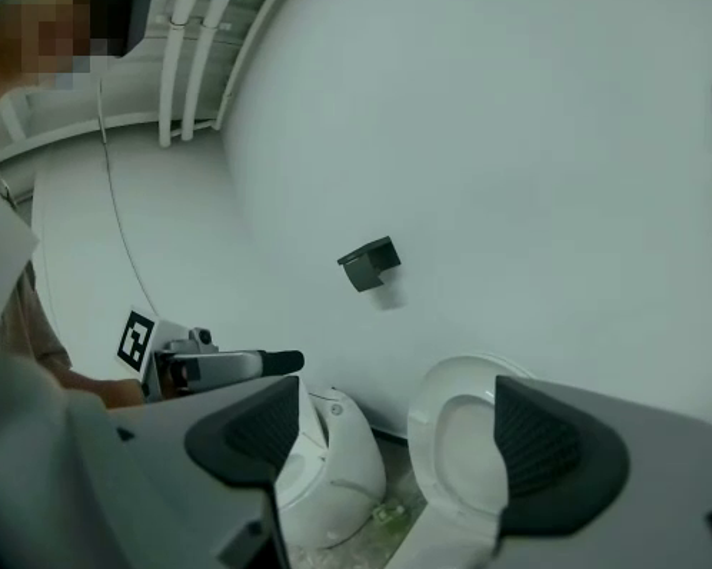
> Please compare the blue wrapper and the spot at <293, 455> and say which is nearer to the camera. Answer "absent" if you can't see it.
absent
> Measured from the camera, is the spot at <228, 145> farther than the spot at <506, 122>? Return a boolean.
True
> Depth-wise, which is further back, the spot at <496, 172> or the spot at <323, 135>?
Measured from the camera, the farther of the spot at <496, 172> and the spot at <323, 135> is the spot at <323, 135>.
